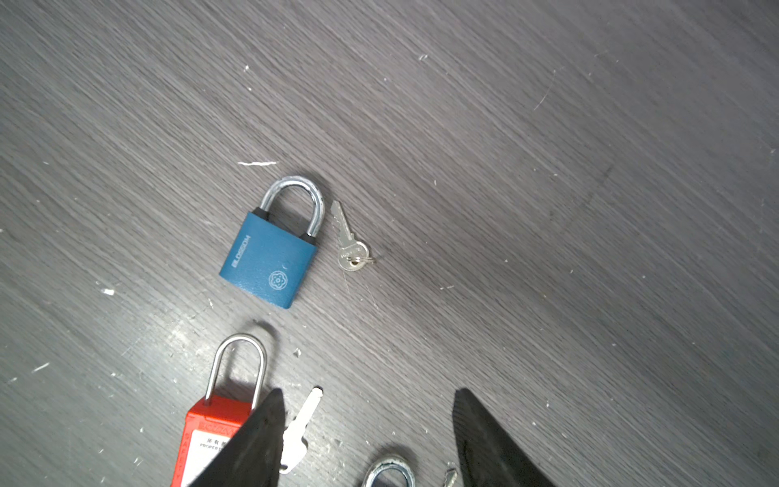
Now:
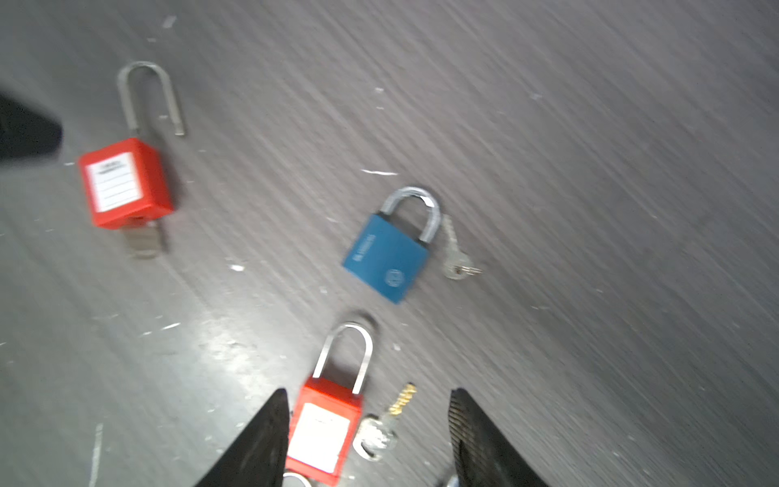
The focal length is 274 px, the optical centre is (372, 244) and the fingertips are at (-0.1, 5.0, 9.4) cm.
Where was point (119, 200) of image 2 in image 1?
out of view
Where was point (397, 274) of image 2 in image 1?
[280, 275]
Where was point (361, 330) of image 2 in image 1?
[251, 341]
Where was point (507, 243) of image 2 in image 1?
[406, 224]
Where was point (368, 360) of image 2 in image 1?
[262, 372]
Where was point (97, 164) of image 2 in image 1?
out of view
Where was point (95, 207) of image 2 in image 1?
out of view
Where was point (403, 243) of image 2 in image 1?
[284, 241]
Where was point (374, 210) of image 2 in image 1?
[254, 207]
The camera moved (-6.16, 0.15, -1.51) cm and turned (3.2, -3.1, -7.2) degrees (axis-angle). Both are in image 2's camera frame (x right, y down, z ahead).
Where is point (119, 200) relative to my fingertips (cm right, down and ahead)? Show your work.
Same point in image 1: out of view, so can't triangulate
Depth ≈ 17.3 cm
Right of the camera = (x - centre x) · depth / focal length = (119 - 372) · 17.3 / 274 = -16.0 cm
Down from the camera = (y - centre y) · depth / focal length = (200 - 244) · 17.3 / 274 = -2.8 cm
From the fingertips = (right, down, depth) - fingertips = (-16.0, -2.8, 17.3) - (-0.1, 5.0, 9.4) = (-15.9, -7.8, 7.9) cm
Between the fingers? no
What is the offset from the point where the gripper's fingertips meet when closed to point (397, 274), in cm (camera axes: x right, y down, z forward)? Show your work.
Same point in image 1: (280, 275)
Lens distortion: small
With the camera's turn undone = (280, 275) rotated by (-3.2, 3.1, 7.2) degrees = (292, 279)
Parallax in x = 292 - 397 = -105 px
Pixels from centre = 292 - 372 = -80 px
Depth = (focal length · move right - pixels from centre · move ahead) / parallax = (274 · (-6.16) - (-80) · (-1.51)) / (-105) = (-1687.84 - 120.8) / (-105) = -1808.64 / (-105) = 17.2 cm
Right of the camera ≈ 1.6 cm
Down from the camera ≈ 1.7 cm
From the fingertips = (right, down, depth) - fingertips = (1.6, 1.7, 17.2) - (-0.1, 5.0, 9.4) = (1.7, -3.3, 7.8) cm
Between the fingers? no
